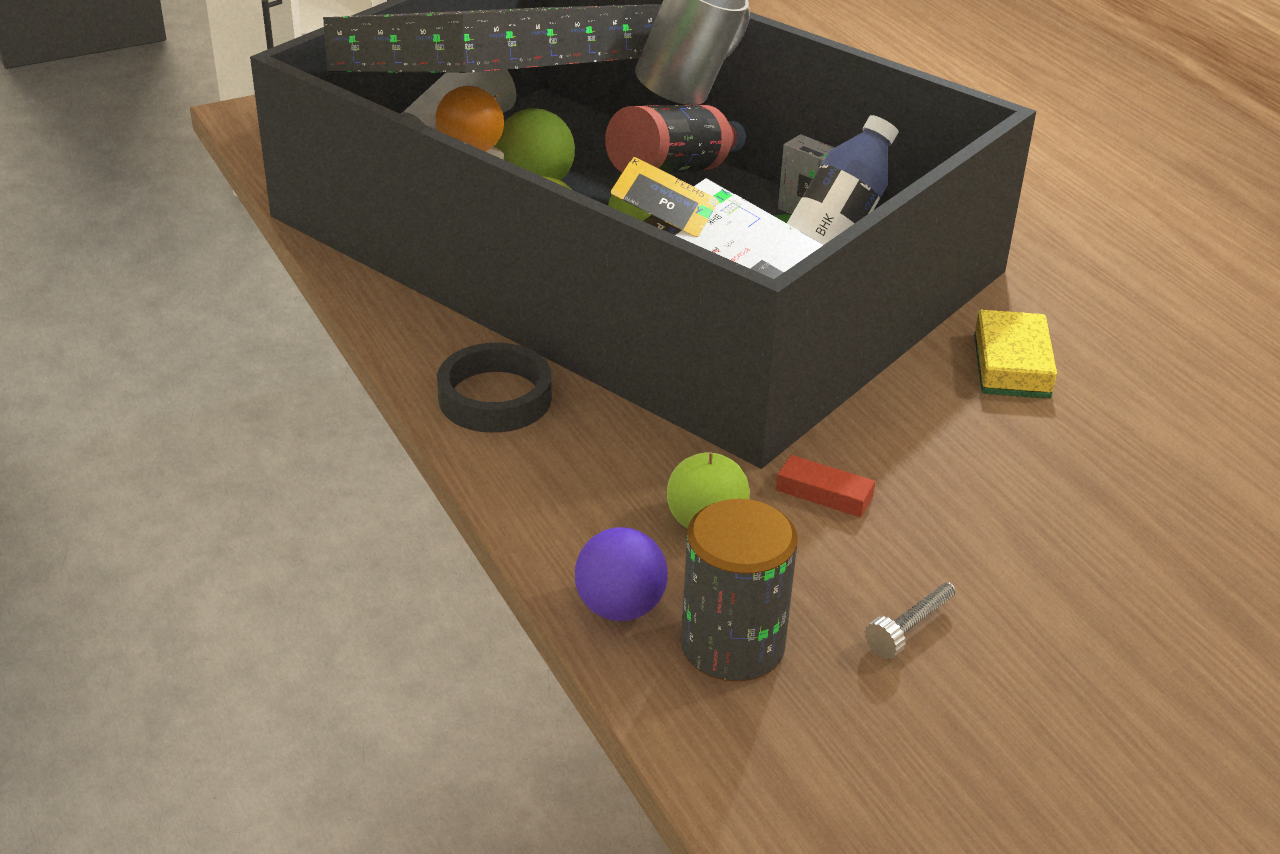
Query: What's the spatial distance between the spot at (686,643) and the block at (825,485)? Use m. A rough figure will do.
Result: 0.2 m
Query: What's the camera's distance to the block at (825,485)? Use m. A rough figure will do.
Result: 1.3 m
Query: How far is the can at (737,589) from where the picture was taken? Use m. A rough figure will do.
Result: 1.1 m
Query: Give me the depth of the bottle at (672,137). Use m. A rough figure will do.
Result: 1.5 m
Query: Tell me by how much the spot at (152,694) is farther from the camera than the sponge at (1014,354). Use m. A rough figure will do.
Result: 0.7 m
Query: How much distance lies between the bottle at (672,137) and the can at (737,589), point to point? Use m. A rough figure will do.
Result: 0.6 m
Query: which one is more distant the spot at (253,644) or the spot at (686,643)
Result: The spot at (253,644)
